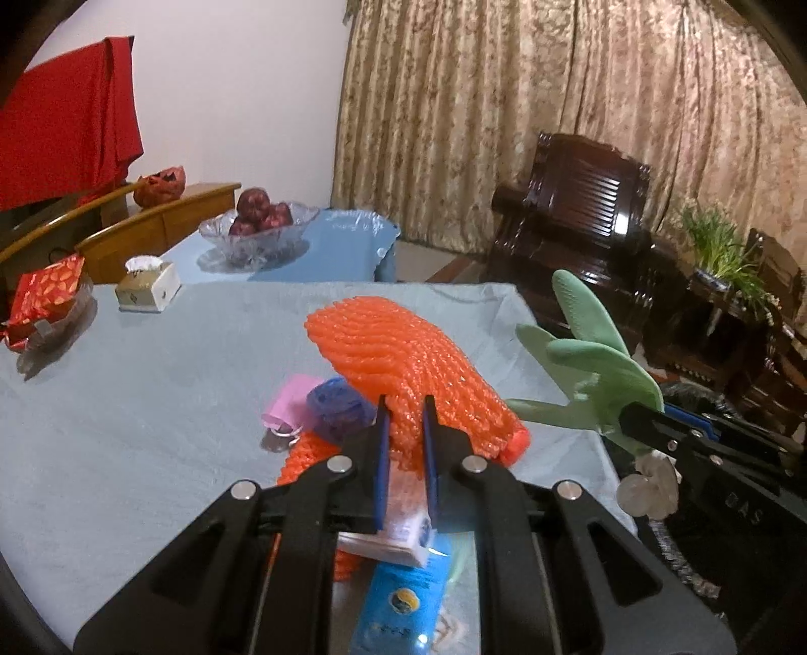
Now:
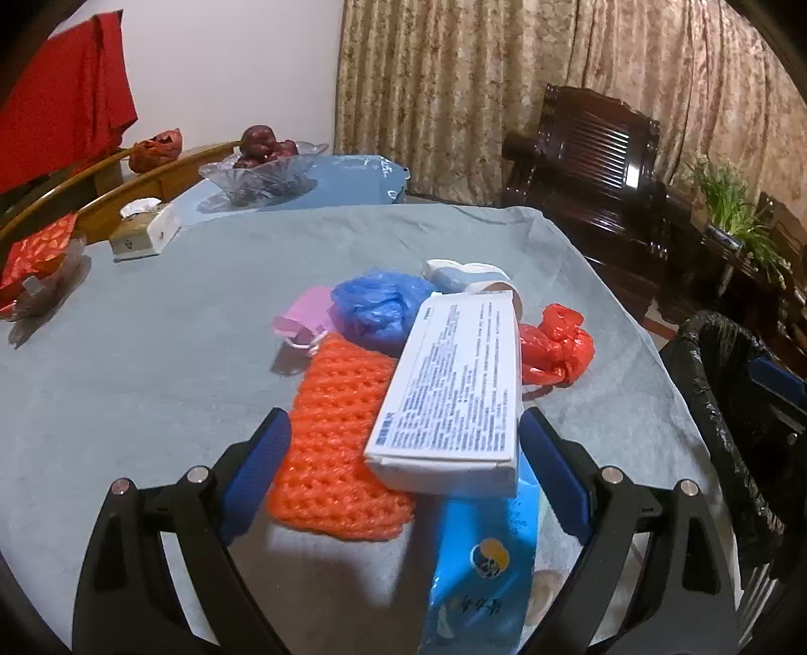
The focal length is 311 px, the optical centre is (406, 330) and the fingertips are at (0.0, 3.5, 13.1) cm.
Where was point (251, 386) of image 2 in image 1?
[242, 455]
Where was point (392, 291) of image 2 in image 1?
[354, 402]
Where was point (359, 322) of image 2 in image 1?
[328, 424]
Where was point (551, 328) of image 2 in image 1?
[492, 423]
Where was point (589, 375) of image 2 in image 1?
[528, 458]
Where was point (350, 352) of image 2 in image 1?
[319, 450]
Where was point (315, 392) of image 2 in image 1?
[293, 479]
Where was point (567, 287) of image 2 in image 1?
[522, 372]
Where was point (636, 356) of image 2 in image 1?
[575, 441]
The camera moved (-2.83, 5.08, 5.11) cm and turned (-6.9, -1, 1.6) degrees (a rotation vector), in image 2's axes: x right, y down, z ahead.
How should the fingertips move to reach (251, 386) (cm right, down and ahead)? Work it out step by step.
Same point in image 1: (242, 455)
Lens distortion: too large to triangulate
Estimated depth ≈ 20.2 cm
Right of the camera ≈ -11.2 cm
Down from the camera ≈ 4.1 cm
Offset = (right, down, depth) − fingertips = (-11.2, 4.1, 20.2) − (0.0, 3.5, 13.1) = (-11.2, 0.6, 7.1) cm
If I closed now, would that point be between the fingertips? no
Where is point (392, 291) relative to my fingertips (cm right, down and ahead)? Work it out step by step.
Same point in image 1: (354, 402)
Lens distortion: small
With the camera's turn undone = (354, 402) rotated by (6.9, 1, -1.6) degrees = (362, 365)
Shift in y = 365 − 291 = 74 px
Pixels from centre = 365 − 330 = 35 px
Depth = (focal length × move down − pixels from centre × move ahead) / shift = (311 × 5.08 − 35 × 5.11) / 74 = (1579.88 − 178.85) / 74 = 1401.03 / 74 = 18.9 cm
Right of the camera = (x − centre x) × depth / focal length = (392 − 406) × 18.9 / 311 = -0.9 cm
Down from the camera = (y − centre y) × depth / focal length = (291 − 330) × 18.9 / 311 = -2.4 cm
Offset = (right, down, depth) − fingertips = (-0.9, -2.4, 18.9) − (0.0, 3.5, 13.1) = (-0.9, -5.9, 5.8) cm
If I closed now, would that point be between the fingertips? no
